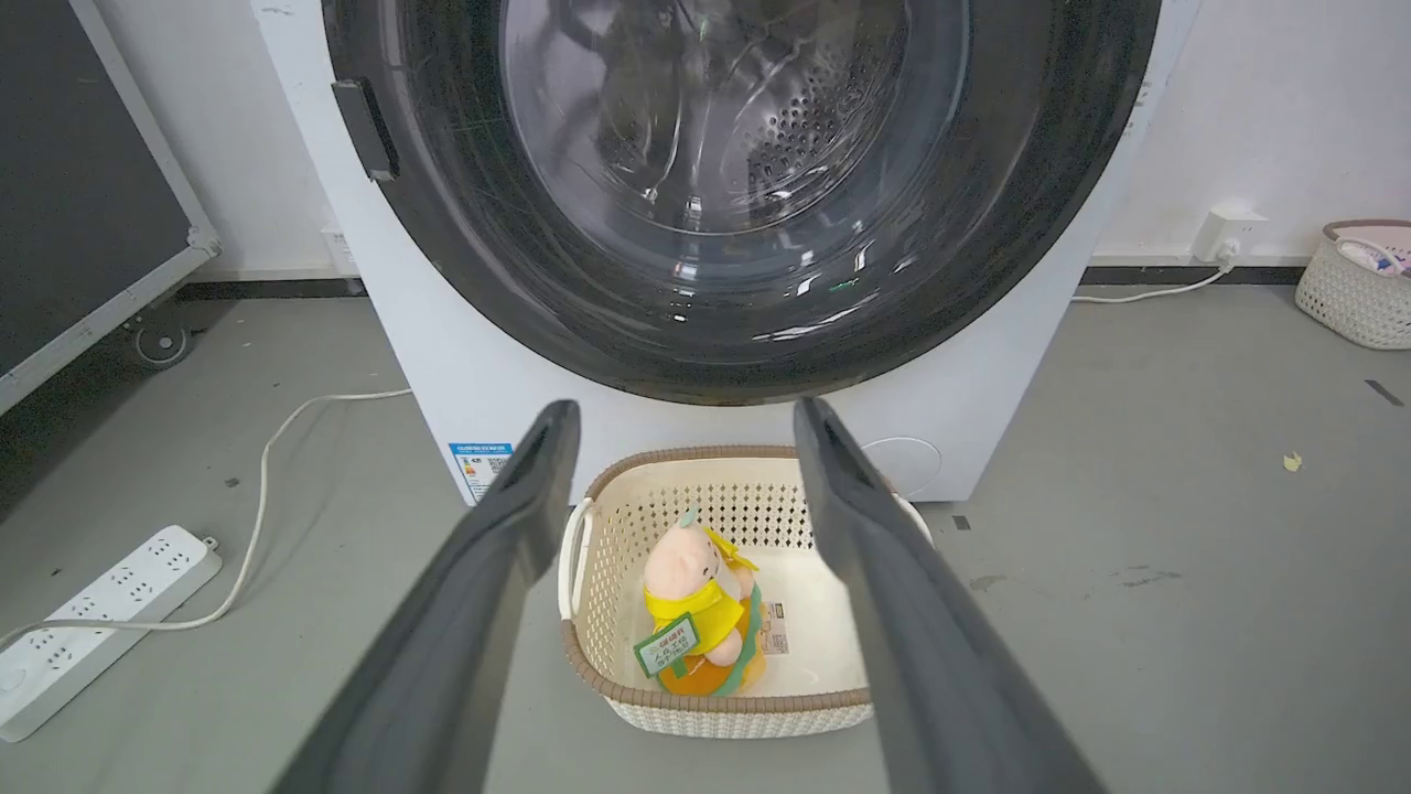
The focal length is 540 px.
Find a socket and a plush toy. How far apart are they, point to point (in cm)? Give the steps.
Socket: at (1231, 224), depth ≈ 93.0 cm
Plush toy: at (698, 577), depth ≈ 44.7 cm
Difference in the image plane ≈ 107.8 cm
Depth difference = 93.0 − 44.7 = 48.3 cm
Total distance = √(difference in the image plane² + depth difference²) = √(107.8² + 48.3²) = 118.1 cm
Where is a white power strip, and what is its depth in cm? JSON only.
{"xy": [173, 566], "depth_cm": 60.3}
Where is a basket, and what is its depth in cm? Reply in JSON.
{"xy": [810, 698], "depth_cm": 37.4}
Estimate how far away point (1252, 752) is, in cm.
45.2
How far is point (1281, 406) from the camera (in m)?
0.78
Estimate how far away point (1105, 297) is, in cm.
101.6
